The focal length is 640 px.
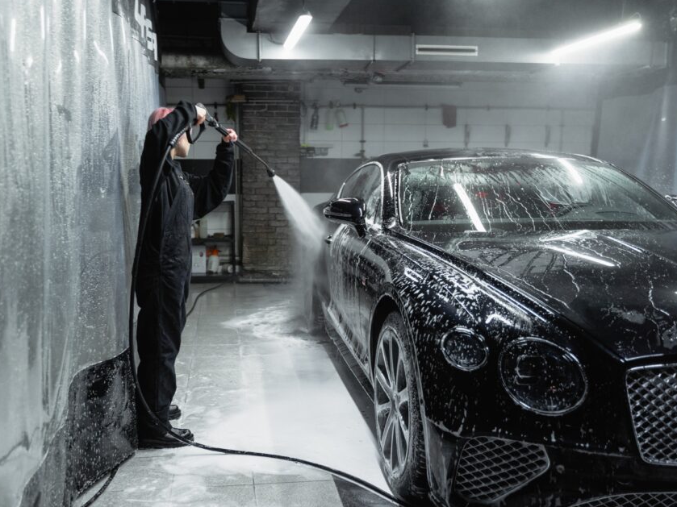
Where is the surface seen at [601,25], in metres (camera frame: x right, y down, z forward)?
(2.77, -2.41, 6.82)

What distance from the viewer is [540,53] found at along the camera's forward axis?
297 inches

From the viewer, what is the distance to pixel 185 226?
10.3 ft

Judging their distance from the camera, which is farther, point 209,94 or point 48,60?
point 209,94

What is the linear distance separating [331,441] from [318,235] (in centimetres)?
200

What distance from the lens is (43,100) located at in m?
1.98

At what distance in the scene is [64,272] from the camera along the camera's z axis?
7.29 feet

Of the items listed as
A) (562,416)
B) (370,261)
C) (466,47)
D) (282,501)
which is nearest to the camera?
(562,416)

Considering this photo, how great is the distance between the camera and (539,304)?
2.02 metres

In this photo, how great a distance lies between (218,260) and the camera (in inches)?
351

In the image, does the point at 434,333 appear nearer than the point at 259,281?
Yes

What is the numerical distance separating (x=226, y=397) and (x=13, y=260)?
227cm

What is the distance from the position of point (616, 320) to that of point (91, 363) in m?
1.97

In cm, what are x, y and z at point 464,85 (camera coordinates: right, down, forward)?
(187, -251, 959)

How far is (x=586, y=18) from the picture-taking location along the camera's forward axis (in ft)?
25.1

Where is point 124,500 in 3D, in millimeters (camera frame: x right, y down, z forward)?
(-865, 1002, 2581)

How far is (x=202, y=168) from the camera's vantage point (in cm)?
900

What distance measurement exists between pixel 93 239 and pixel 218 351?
253 centimetres

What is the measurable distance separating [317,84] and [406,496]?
7.59 meters

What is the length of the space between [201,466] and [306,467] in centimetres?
48

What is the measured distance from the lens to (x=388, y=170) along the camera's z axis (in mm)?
3579

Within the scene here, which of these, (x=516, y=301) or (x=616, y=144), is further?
(x=616, y=144)

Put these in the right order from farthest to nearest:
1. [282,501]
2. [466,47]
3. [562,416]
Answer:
[466,47] → [282,501] → [562,416]
